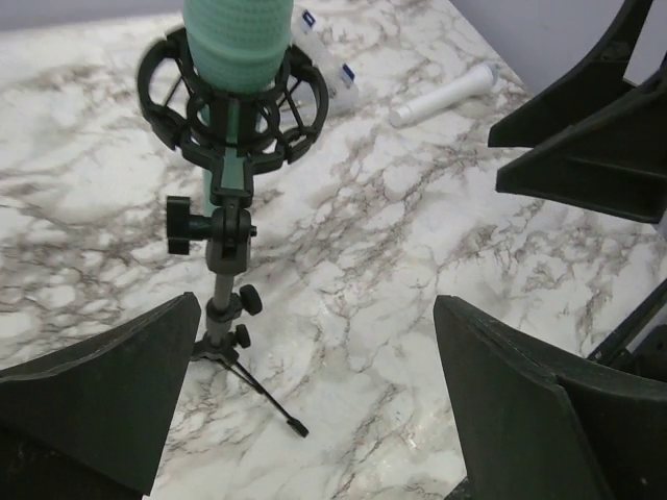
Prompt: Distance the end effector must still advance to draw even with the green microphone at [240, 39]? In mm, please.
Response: 90 millimeters

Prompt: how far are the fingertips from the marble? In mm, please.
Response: 397 millimeters

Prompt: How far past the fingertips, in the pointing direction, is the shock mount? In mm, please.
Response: 34 millimeters

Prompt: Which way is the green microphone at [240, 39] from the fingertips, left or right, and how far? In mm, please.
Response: 32 millimeters left

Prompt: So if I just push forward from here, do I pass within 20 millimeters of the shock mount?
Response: no

